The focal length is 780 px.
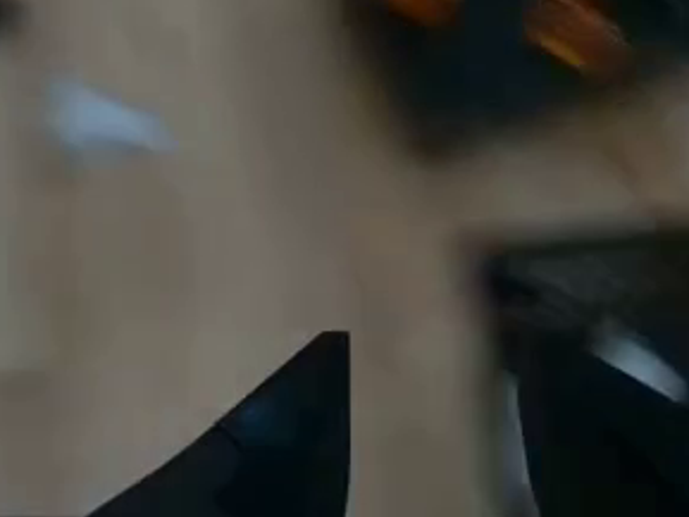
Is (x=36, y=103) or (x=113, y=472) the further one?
(x=36, y=103)

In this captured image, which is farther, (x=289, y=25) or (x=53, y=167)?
(x=289, y=25)

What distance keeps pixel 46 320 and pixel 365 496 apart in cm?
10.1

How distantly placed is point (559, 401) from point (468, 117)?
166 mm

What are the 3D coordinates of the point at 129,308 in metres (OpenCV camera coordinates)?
(-0.061, 0.014, 0.222)

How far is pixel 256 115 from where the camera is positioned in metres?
0.249

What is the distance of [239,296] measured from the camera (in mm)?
226

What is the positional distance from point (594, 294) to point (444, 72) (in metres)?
0.094

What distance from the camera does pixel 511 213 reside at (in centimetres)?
24.1

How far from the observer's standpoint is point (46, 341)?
0.713ft

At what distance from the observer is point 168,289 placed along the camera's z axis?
0.225m

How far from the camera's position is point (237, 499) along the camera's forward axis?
6.2 cm

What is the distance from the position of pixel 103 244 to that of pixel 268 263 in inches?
1.92

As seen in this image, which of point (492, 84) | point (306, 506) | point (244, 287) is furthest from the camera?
point (492, 84)

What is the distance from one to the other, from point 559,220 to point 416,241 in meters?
0.046

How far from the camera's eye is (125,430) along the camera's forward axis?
0.689ft

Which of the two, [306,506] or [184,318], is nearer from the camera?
[306,506]

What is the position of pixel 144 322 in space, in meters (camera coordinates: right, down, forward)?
(-0.057, 0.018, 0.221)

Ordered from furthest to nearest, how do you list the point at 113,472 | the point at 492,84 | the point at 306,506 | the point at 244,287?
the point at 492,84
the point at 244,287
the point at 113,472
the point at 306,506

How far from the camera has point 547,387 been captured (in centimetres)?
9.1

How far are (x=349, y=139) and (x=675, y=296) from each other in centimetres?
10.8

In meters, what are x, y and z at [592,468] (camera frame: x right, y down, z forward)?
(0.025, 0.021, 0.079)

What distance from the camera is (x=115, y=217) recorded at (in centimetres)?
23.2
